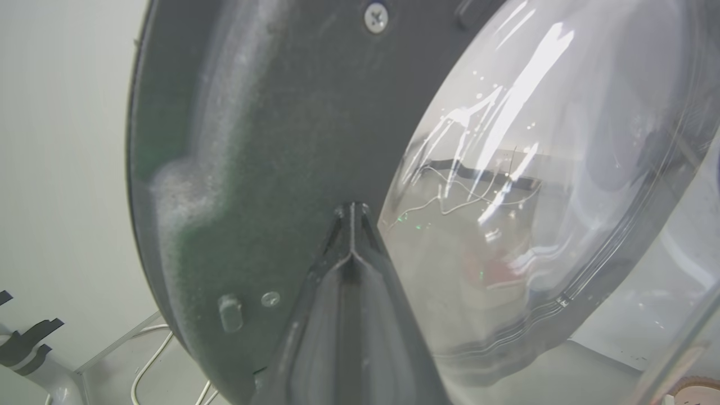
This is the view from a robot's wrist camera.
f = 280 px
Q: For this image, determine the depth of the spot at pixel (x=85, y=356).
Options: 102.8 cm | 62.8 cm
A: 62.8 cm
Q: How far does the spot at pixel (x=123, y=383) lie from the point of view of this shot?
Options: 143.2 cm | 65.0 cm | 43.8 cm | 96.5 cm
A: 65.0 cm
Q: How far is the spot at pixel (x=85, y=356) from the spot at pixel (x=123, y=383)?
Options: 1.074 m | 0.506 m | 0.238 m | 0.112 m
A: 0.112 m
